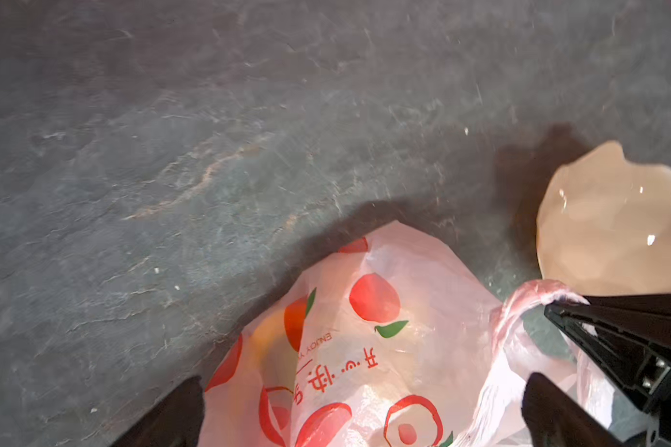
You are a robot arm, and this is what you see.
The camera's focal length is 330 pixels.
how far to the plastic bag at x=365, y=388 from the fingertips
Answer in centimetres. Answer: 19.6
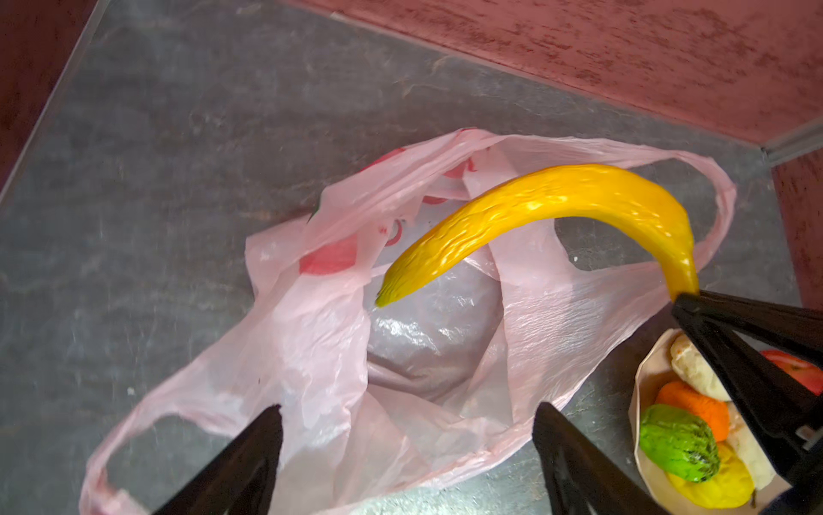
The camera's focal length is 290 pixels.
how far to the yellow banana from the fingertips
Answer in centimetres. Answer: 15.1
